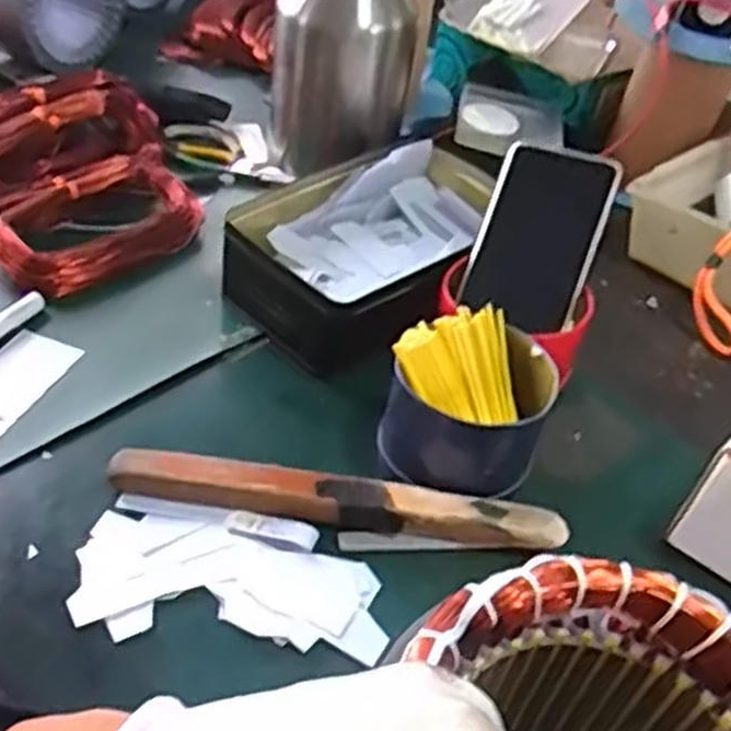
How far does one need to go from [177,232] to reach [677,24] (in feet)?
1.495

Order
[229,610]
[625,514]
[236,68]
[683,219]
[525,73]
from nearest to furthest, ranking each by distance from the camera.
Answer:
[229,610] < [625,514] < [683,219] < [525,73] < [236,68]

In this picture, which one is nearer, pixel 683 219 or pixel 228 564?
pixel 228 564

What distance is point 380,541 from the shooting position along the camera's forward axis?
529mm

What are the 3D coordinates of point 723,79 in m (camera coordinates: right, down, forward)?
(0.298, -0.238, 0.832)

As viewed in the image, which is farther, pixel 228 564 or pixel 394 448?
pixel 394 448

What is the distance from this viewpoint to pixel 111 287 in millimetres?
699

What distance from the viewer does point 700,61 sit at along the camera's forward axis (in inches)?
31.94

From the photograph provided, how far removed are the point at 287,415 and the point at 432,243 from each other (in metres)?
0.219

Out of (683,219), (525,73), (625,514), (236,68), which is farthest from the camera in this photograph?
(236,68)

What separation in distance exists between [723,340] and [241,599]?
0.434m

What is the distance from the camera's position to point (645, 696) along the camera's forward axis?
32.8 cm

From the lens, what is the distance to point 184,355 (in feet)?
2.093

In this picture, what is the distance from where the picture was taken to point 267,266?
65.8cm

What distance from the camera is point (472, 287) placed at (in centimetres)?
65.9

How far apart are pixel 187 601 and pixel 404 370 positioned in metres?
0.197

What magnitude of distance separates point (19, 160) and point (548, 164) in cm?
47.9

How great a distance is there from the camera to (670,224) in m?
0.765

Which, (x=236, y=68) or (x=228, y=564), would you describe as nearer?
(x=228, y=564)

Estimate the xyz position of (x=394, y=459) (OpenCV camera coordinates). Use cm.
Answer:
(1.7, 6.3, 57.4)

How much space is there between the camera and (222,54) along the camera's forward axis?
1.056 m

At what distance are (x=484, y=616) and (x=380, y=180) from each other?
1.679 ft

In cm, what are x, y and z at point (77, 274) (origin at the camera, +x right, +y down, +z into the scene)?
(-23.9, -7.5, 69.4)
